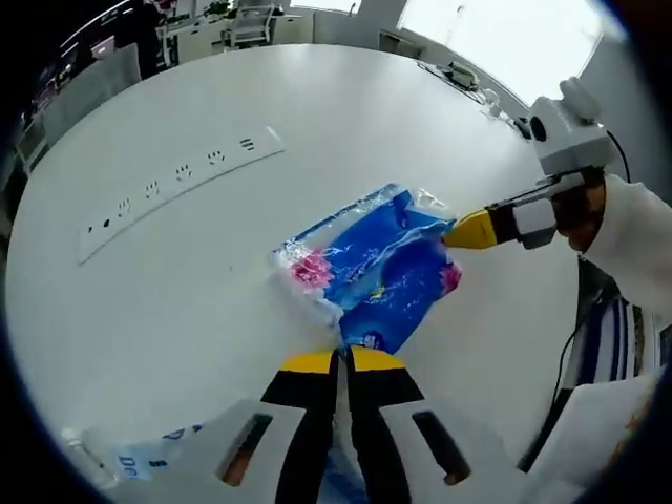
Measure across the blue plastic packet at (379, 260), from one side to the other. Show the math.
Actual size ≈ 10.1 cm
Edge pixels: (335, 213), (427, 310)
Size in pixels = √((427 - 335)² + (310 - 213)²) = 134 px
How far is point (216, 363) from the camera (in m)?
0.13
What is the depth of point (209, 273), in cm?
15.6
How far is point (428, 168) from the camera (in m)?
0.30
